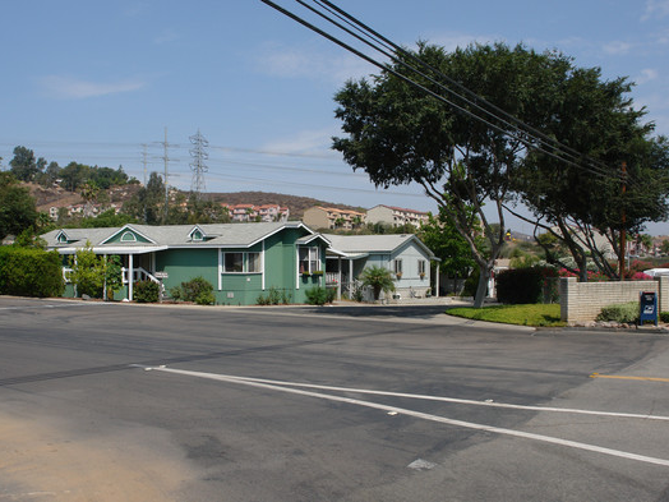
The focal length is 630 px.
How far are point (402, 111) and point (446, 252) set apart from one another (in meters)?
32.7

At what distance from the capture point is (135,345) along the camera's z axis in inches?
663

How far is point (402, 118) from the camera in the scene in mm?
25580

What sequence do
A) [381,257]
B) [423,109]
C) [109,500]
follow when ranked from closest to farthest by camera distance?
[109,500] → [423,109] → [381,257]

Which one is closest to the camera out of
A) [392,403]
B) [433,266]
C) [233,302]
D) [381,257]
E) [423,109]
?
[392,403]

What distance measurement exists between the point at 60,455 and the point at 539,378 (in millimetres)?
8951

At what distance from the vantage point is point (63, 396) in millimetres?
10402

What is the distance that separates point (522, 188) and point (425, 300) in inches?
796

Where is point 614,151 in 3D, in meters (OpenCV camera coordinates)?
(13.66, -4.86, 30.88)

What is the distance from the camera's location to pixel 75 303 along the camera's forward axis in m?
33.2

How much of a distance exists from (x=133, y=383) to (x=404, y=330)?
12364 millimetres

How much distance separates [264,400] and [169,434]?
2.37 m

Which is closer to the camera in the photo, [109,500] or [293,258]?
[109,500]

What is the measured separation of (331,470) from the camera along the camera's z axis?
6.71 meters

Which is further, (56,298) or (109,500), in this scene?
(56,298)

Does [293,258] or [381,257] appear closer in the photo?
[293,258]

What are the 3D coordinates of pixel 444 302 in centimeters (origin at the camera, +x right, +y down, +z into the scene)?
(818, 379, 4660)

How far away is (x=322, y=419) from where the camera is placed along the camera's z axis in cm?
900

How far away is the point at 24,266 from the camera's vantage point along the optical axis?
36790 mm

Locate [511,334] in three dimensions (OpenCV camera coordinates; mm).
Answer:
(5935, 2788, 21175)

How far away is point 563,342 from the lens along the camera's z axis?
61.4ft

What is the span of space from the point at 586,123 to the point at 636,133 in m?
5.08

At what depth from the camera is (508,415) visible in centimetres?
927
